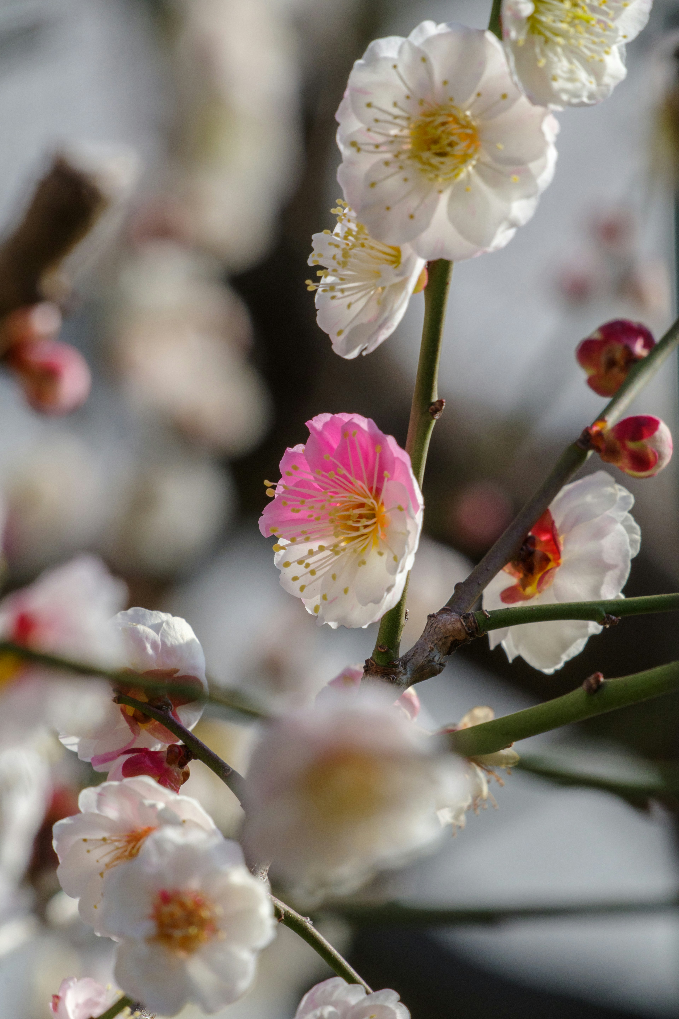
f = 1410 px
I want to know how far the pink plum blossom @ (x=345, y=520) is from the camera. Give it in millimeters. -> 171 millimeters.
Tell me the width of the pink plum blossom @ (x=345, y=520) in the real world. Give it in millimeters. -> 25 millimeters.
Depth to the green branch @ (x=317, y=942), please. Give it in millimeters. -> 150 millimeters.
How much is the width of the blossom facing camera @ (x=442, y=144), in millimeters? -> 24 millimeters.
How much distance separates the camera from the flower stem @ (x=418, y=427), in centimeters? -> 15.6 centimeters.
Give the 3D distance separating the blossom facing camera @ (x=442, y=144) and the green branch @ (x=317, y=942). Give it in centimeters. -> 9.1 centimeters.
